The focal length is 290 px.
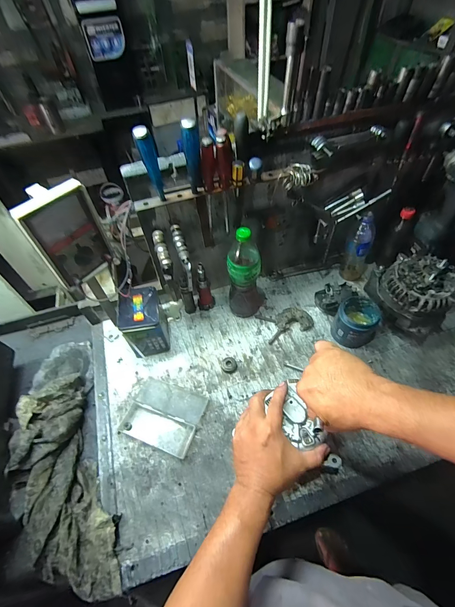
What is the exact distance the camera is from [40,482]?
0.56 m

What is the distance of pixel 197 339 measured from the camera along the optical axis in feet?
2.56

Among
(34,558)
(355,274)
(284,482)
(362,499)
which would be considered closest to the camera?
(284,482)

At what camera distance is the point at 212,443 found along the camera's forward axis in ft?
2.03

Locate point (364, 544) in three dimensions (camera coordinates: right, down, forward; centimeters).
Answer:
(55.5, 97.6, 117.0)

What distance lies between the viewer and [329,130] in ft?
1.97

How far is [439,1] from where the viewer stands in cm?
159.6

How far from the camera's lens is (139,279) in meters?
1.49

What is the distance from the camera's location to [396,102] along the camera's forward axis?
603 mm

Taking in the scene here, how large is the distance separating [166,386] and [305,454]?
1.210ft

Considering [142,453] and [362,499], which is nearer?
[142,453]

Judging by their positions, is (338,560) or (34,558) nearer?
(34,558)

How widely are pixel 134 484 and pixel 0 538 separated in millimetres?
243

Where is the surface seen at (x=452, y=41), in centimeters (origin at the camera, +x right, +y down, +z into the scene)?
(108.6, -126.4, 141.5)

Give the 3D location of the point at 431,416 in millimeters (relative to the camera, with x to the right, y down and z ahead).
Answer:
(216, 119, 306)

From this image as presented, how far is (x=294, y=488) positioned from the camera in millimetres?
560

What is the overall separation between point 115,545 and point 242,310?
55.4 centimetres

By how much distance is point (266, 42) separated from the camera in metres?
0.48

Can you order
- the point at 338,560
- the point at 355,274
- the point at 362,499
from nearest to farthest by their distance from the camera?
the point at 355,274 → the point at 338,560 → the point at 362,499

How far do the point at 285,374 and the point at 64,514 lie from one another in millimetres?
530

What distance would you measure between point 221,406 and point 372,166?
66.0 centimetres

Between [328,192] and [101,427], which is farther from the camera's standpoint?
[328,192]

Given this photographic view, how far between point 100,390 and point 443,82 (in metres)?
1.02
